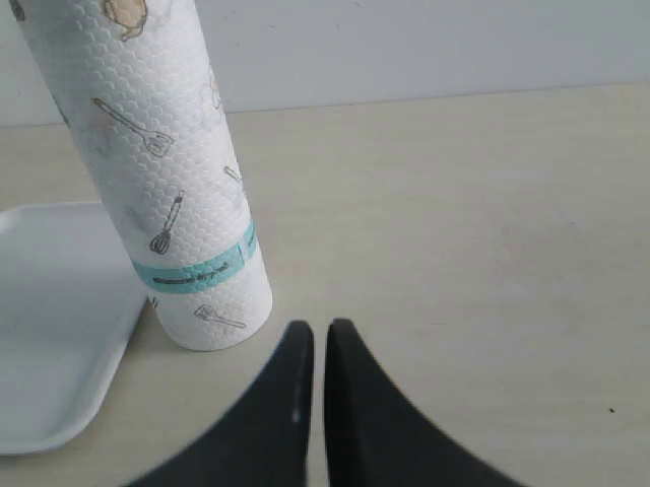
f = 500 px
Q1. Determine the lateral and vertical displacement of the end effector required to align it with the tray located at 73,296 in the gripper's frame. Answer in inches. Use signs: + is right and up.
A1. -7.7, -4.9

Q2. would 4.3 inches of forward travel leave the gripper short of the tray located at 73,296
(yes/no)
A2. yes

